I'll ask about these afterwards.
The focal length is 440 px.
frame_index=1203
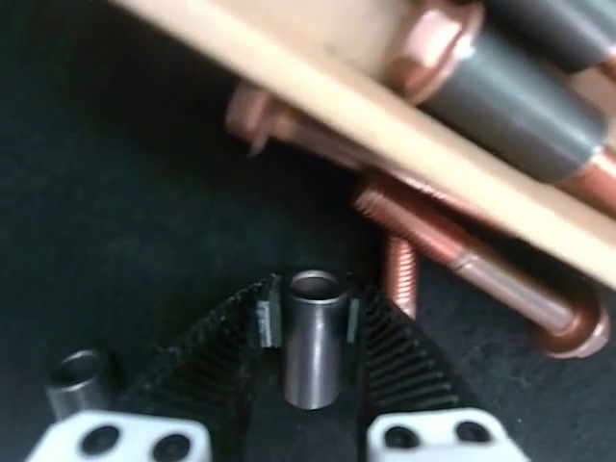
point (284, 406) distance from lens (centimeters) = 14
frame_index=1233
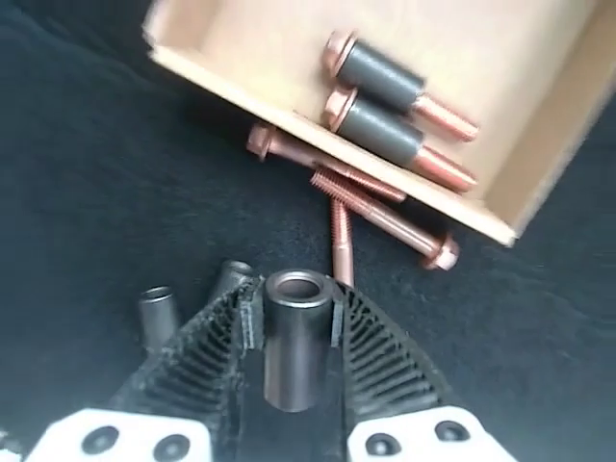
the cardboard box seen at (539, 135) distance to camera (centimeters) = 19
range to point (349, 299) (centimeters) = 12
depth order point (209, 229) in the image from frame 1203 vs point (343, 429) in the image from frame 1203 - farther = point (343, 429) in the image from frame 1203
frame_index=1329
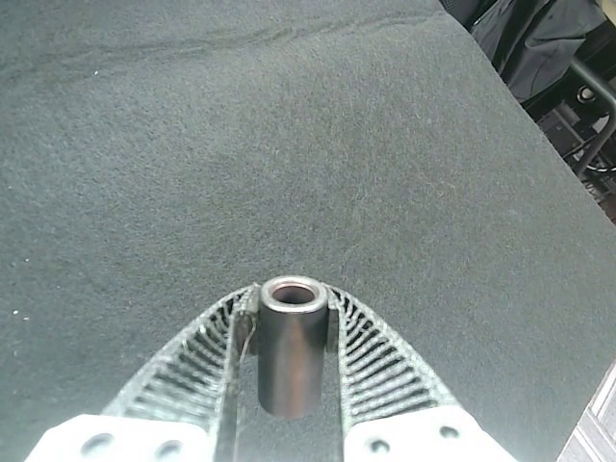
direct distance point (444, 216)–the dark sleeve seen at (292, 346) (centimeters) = 19
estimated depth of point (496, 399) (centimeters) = 23
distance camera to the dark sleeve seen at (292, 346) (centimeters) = 12
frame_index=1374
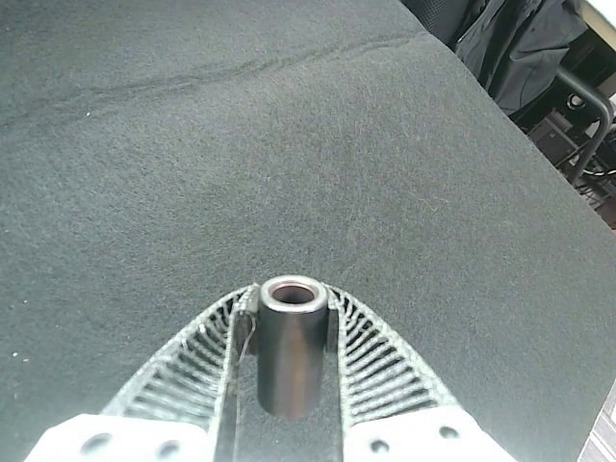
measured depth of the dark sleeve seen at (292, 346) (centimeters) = 12
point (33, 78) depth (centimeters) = 22
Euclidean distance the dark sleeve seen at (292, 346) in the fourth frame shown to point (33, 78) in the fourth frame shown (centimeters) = 19
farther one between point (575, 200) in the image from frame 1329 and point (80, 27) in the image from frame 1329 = point (575, 200) in the image from frame 1329
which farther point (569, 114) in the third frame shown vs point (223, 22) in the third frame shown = point (569, 114) in the third frame shown
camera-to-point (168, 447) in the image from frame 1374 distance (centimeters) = 7
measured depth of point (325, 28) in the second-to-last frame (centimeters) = 31
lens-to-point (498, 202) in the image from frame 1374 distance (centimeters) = 32
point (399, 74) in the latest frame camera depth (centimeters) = 36
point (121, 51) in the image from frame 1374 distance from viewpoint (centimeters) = 25
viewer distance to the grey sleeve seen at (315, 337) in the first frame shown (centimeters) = 11
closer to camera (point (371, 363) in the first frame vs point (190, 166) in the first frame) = point (371, 363) in the first frame
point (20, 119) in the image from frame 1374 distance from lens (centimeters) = 20
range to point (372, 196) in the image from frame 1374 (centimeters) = 27
